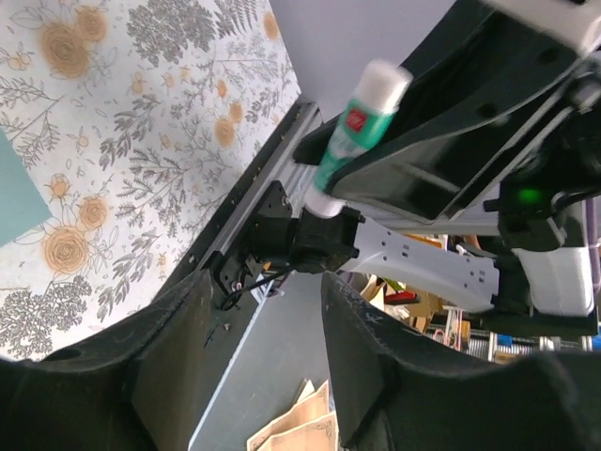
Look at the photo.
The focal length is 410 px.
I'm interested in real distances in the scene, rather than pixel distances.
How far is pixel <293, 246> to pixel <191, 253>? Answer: 12.7cm
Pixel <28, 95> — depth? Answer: 30.6cm
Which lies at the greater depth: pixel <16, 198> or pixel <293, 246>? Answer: Pixel <293, 246>
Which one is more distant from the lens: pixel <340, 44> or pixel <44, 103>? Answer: Pixel <340, 44>
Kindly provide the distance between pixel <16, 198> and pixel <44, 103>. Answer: 8.3cm
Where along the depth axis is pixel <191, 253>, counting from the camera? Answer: 47.1cm
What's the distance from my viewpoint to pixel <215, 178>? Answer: 51.0cm
